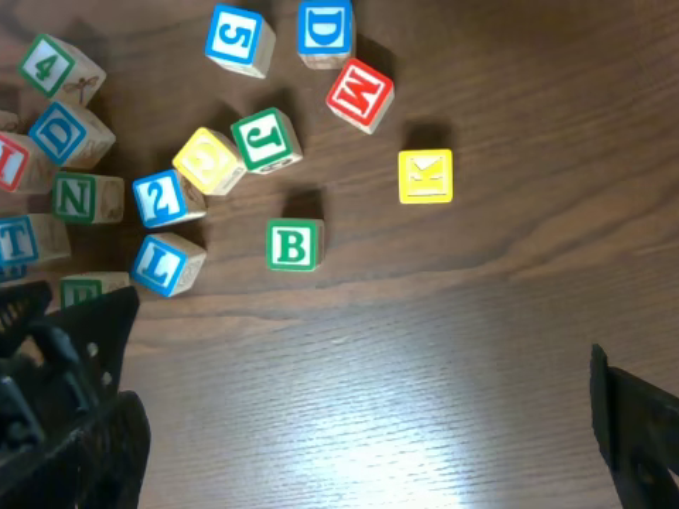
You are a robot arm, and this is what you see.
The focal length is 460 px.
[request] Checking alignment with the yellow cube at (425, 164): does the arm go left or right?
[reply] Right.
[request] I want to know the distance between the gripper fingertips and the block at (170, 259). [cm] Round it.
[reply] Approximately 22 cm.
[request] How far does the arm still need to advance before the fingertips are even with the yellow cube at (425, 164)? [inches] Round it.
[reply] Approximately 7 in.
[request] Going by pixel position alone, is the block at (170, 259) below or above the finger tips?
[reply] Above.
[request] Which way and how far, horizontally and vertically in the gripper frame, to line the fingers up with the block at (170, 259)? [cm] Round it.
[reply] 12 cm left; 5 cm down.
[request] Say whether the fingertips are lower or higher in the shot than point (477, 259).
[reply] Lower.
